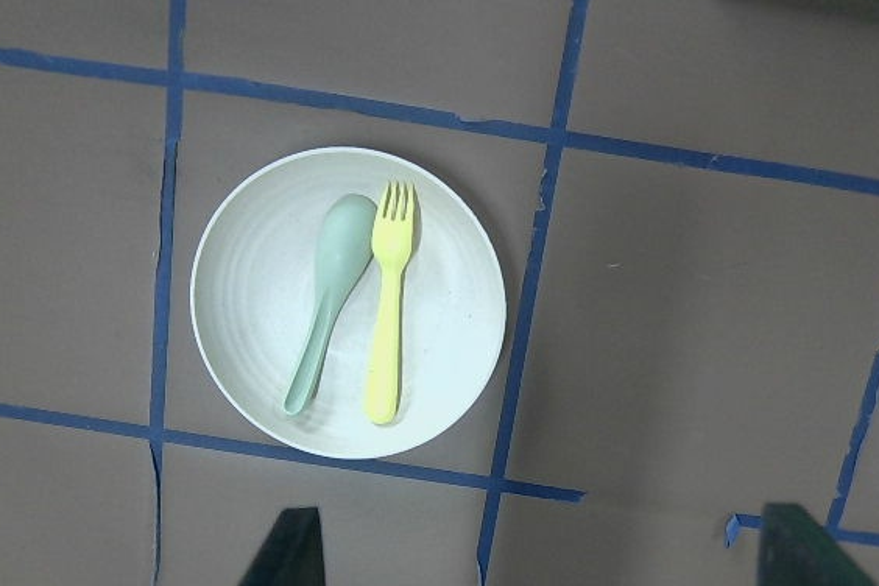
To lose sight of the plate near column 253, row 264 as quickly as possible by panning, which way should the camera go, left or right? right
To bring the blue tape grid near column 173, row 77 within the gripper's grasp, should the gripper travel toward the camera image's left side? yes
